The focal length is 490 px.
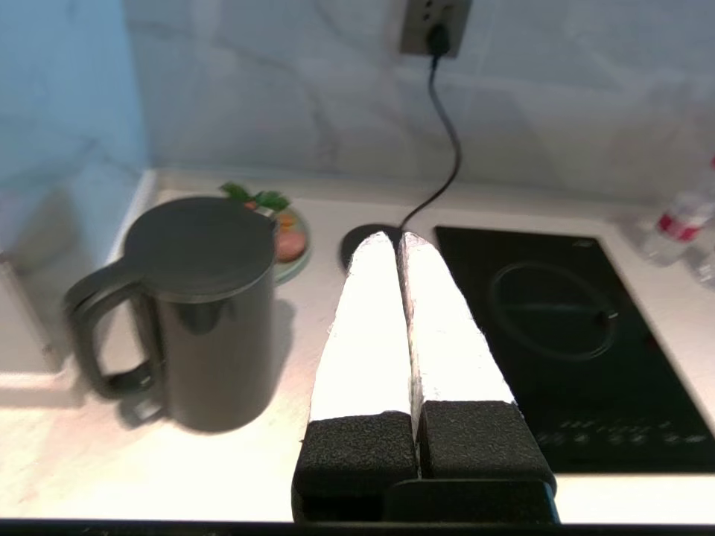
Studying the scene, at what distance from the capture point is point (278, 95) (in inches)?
29.28

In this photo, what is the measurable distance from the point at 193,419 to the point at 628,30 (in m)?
0.775

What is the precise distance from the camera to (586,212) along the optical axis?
90.1 centimetres

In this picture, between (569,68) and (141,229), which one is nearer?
(141,229)

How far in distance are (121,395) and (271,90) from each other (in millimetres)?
492

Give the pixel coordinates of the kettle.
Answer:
[202, 312]

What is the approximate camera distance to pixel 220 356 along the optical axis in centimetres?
44.3

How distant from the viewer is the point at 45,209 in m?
0.459

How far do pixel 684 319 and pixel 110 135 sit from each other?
0.879m

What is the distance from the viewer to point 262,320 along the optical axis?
1.478 ft

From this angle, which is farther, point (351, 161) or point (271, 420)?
point (351, 161)

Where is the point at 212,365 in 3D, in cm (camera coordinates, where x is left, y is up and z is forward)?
(13.5, -9.1, 44.8)

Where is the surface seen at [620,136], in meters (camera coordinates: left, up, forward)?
(-0.442, 0.222, 0.817)

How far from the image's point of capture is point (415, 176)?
86.3 cm

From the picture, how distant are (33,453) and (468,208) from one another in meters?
0.721

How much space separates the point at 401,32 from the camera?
682 mm

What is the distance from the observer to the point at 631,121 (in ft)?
2.613

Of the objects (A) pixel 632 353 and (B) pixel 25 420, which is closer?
(B) pixel 25 420
